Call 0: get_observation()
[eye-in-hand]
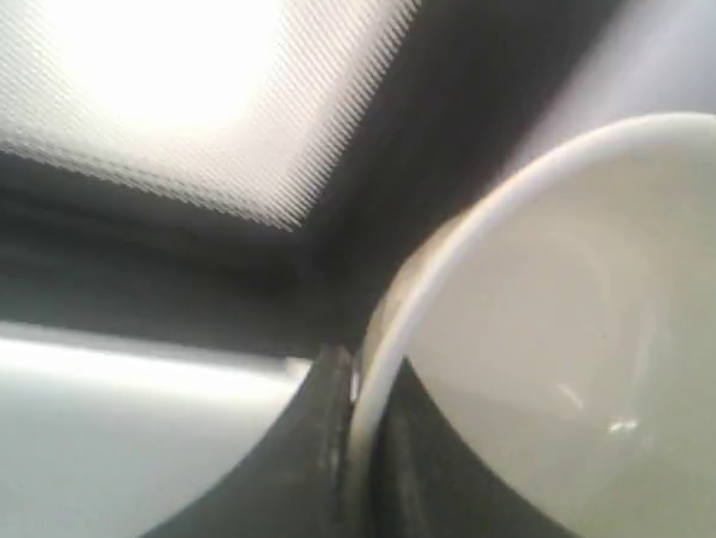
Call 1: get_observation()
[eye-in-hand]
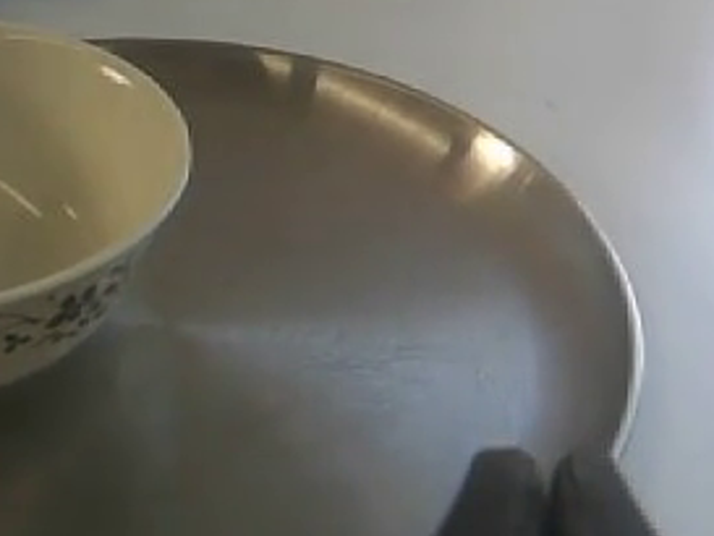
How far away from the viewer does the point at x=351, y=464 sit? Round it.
31 centimeters.
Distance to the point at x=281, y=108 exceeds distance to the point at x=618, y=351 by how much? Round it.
9 centimeters.
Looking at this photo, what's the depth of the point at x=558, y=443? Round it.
31 centimeters.
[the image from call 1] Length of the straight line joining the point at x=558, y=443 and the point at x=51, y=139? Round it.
15 centimeters.
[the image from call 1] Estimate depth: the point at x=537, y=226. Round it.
38 centimeters.
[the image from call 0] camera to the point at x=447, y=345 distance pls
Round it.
14 centimeters.
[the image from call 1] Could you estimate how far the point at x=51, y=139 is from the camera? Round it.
35 centimeters.
